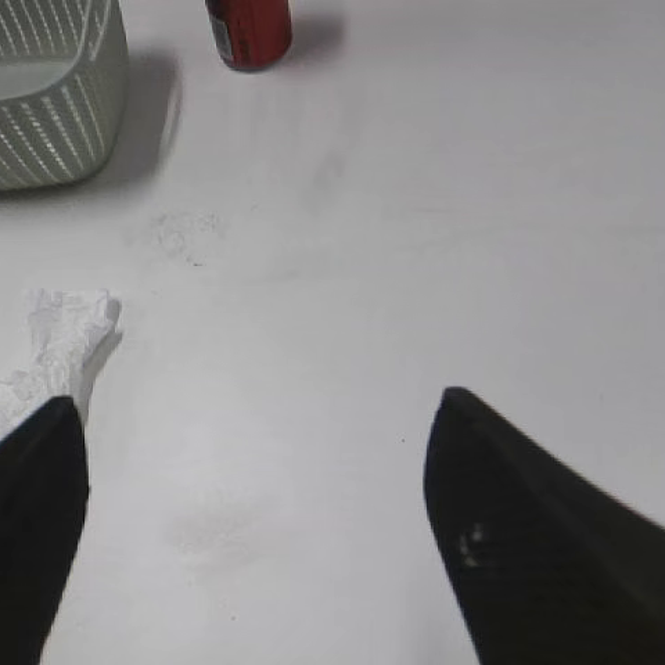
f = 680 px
Which one is less far from the gripper tips: the red can seen at (251, 28) or the basket seen at (35, 107)?
A) the red can
B) the basket
B
